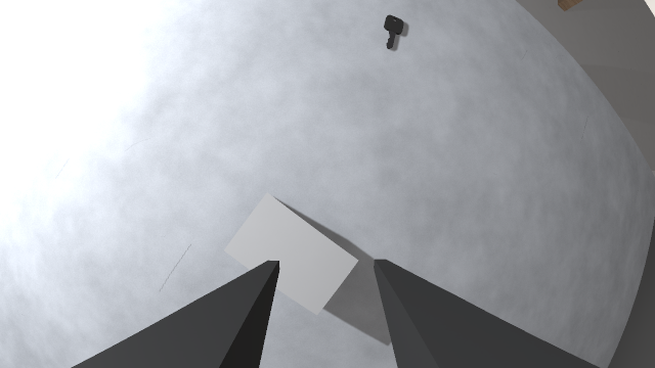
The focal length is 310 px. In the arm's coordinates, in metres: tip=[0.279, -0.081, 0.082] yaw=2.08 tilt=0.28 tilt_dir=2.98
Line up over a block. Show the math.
Block: at (296, 253)
Going straight down, the gripper lands at: (307, 242)
Gap right in the picture: about -0.007 m
Gap up in the picture: about -0.007 m
Picture right, in the arm's axes = (cos(yaw), sin(yaw)) = (cos(2.08), sin(2.08)) = (-0.487, 0.873)
Picture up, in the arm's axes = (-sin(yaw), cos(yaw)) = (-0.873, -0.487)
Move = gap right * picture right + gap up * picture up = -0.007 * (-0.487, 0.873) + (-0.007) * (-0.873, -0.487) = (0.010, -0.003) m
New position = tip + move = (0.279, -0.081) + (0.010, -0.003) = (0.289, -0.084) m
Distance to move = sqrt(0.010^2 + (-0.003)^2) = 0.010 m
Lined up before moving (within 0.02 m)? 0.010 < 0.02, so yes
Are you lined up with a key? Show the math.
Key: at (393, 29)
Going straight down, the gripper lands at: (307, 242)
Gap right in the picture: about 0.085 m
Gap up in the picture: about 0.185 m
Picture right, in the arm's axes = (cos(yaw), sin(yaw)) = (cos(2.08), sin(2.08)) = (-0.487, 0.873)
Picture up, in the arm's axes = (-sin(yaw), cos(yaw)) = (-0.873, -0.487)
Move = gap right * picture right + gap up * picture up = 0.085 * (-0.487, 0.873) + 0.185 * (-0.873, -0.487) = (-0.203, -0.016) m
New position = tip + move = (0.279, -0.081) + (-0.203, -0.016) = (0.076, -0.097) m
Distance to move = sqrt((-0.203)^2 + (-0.016)^2) = 0.204 m
Lined up (within 0.02 m)? 0.204 >= 0.02, so no
